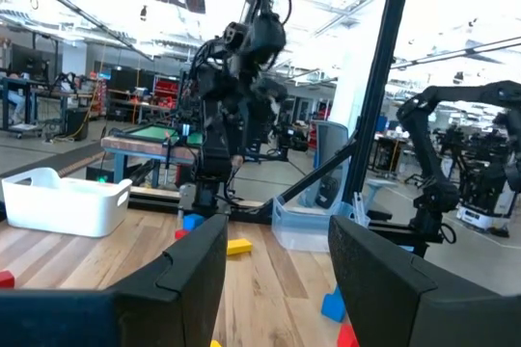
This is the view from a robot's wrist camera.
Counting items across the picture from one side, which side, left or right, should you count from for the small blue block seen at (333, 306) to be counted after the red bar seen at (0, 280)?
A) right
B) left
B)
Keeping the red bar visible while masking the small blue block seen at (333, 306), from which side of the image should a card slide in: left or right?
A) right
B) left
A)
